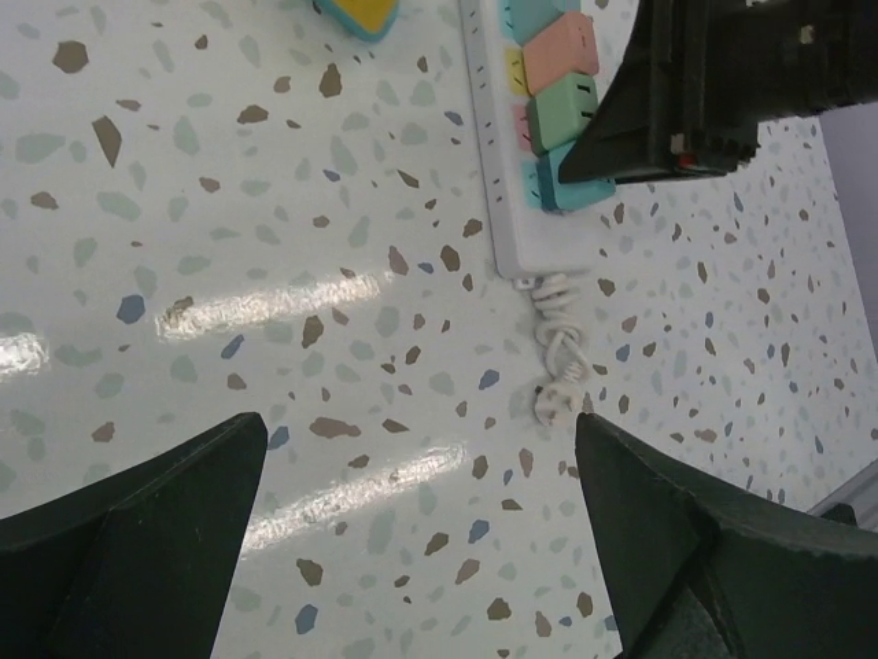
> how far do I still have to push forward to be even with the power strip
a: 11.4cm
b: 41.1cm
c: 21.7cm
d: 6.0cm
c
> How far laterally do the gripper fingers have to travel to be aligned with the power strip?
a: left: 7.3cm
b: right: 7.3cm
b
